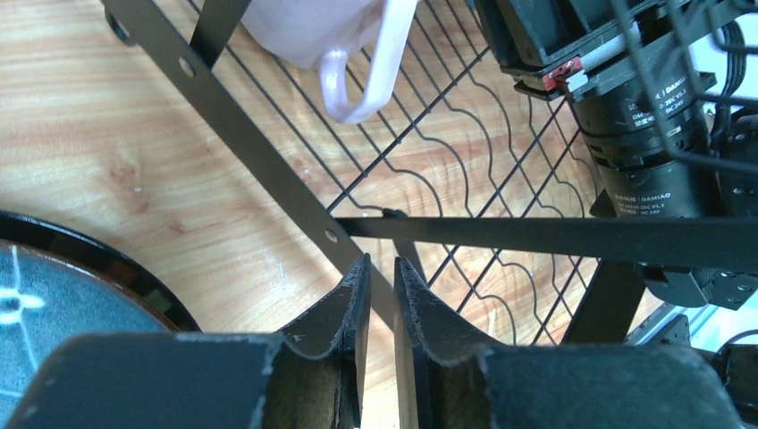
| the dish rack at (469, 151) z distance from camera (inches) | 13 |
| the dish rack at (469, 151) left-right relation to gripper | right |
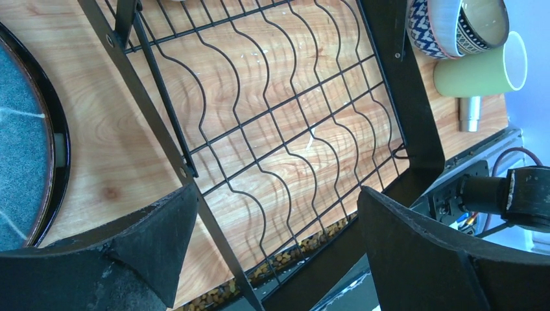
| the green mug at (488, 74) z distance from camera (inches) | 15 |
| the green mug at (488, 74) left-right relation to gripper | right |
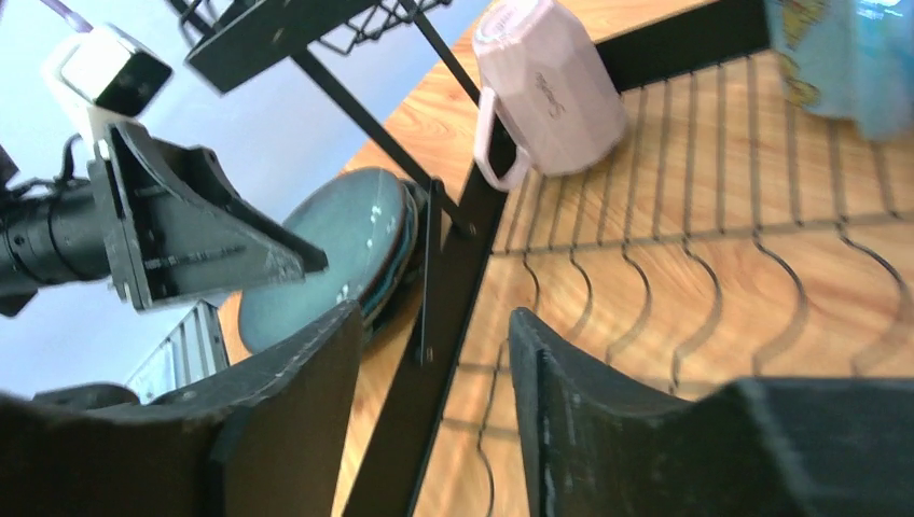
| the dish rack at (677, 199) z distance from camera (inches) | 11 |
| the dark plate at (350, 218) left-right relation to gripper | left |
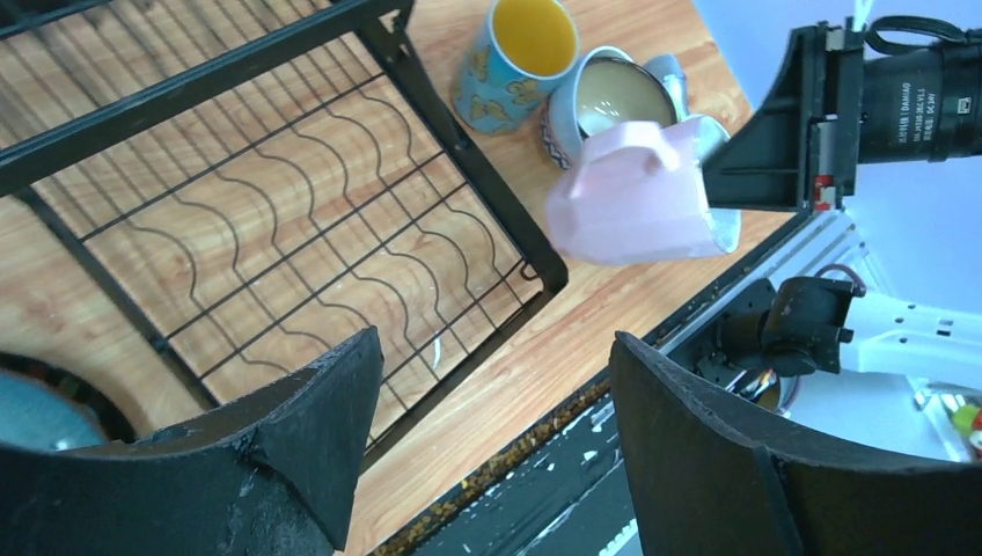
| the blue butterfly mug at (499, 80) z distance from camera (inches) | 17 |
| the pink mug at (629, 213) left-right relation to gripper | right |
